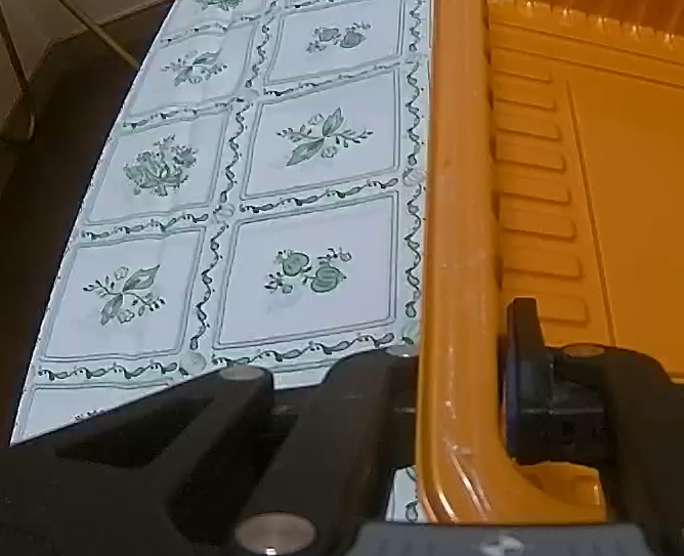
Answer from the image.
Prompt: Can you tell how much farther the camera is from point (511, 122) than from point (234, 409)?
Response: about 14.2 centimeters

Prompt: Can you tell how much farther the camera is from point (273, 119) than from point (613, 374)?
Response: about 30.6 centimeters

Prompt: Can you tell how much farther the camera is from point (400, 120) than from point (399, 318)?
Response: about 6.7 centimeters

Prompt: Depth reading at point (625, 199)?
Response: about 22.1 centimeters

